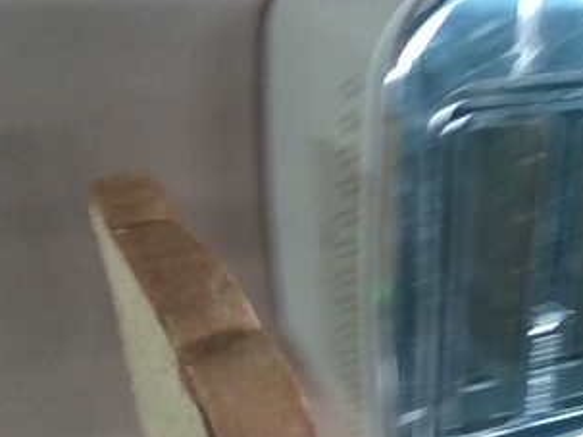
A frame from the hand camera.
[INFO] 3D distance between the point at (508, 422) and the point at (52, 245) (millimetres): 266
[INFO] the point at (83, 37) vs the point at (418, 391) nearer: point at (418, 391)
[INFO] the point at (508, 422) camera range (millimetres): 329
[INFO] the point at (52, 245) minus the point at (181, 328) depth (millimetres): 278
[INFO] measured depth of the point at (331, 110) (millimetres): 313
[INFO] the point at (83, 37) to the point at (181, 328) straight line (millimetres): 285
